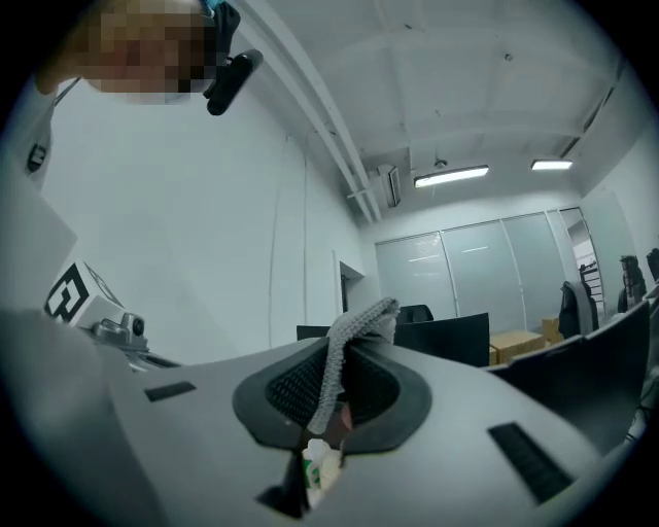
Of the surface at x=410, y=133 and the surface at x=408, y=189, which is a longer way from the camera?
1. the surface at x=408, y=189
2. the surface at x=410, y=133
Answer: 1.
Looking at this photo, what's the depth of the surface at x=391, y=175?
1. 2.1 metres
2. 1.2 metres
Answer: 1.
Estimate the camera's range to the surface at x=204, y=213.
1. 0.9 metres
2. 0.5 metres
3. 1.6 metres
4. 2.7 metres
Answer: 2.
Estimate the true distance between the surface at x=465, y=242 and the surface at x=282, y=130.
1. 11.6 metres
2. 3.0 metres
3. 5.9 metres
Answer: 2.
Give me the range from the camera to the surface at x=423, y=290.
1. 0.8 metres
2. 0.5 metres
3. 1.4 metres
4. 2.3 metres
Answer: 4.
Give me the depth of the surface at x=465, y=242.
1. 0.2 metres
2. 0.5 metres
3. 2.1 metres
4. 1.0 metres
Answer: 3.
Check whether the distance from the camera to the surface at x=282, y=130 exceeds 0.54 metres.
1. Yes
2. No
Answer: 1.
